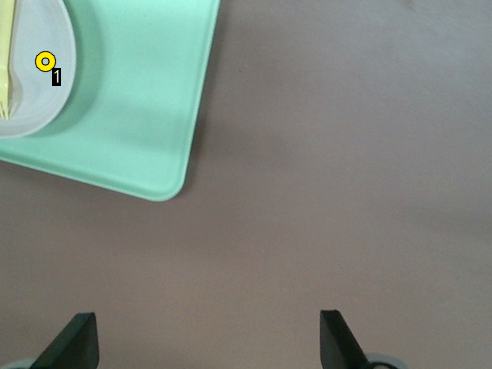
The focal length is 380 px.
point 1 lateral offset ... 18.1 centimetres left
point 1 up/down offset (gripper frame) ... 15.4 centimetres up
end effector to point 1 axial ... 24.3 centimetres
